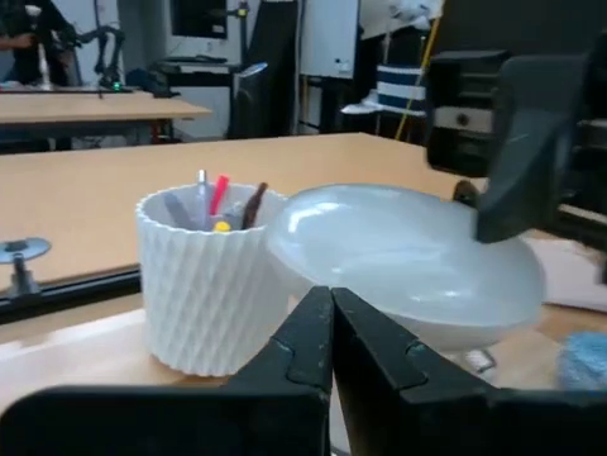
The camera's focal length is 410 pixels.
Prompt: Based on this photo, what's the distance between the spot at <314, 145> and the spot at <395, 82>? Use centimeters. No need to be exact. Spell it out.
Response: One hundred forty-seven centimetres.

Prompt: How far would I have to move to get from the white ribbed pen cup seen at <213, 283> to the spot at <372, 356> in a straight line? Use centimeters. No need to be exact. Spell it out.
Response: Twenty-one centimetres.

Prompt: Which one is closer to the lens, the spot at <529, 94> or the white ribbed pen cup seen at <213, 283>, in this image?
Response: The spot at <529, 94>.

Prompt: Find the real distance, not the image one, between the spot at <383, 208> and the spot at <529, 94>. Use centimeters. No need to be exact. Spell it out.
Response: Six centimetres.

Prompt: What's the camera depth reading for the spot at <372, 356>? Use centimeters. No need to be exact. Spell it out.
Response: Seven centimetres.

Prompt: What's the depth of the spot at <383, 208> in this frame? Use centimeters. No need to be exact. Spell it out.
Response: Sixteen centimetres.

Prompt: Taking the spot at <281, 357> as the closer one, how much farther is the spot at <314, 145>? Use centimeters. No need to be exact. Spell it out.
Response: One hundred twenty-three centimetres.

